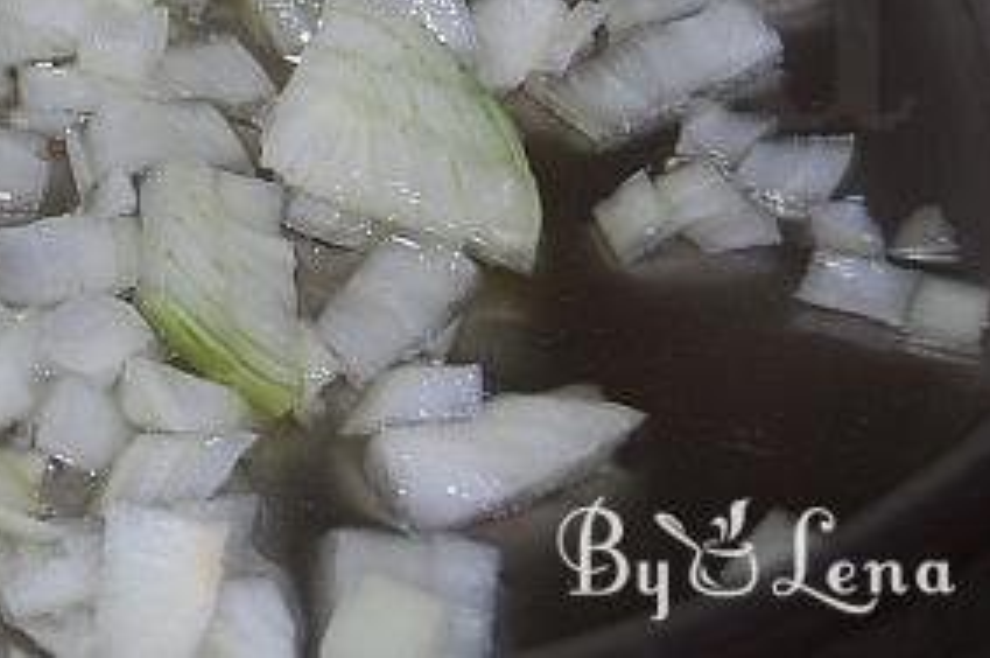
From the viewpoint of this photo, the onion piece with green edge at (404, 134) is 0.381 m away.
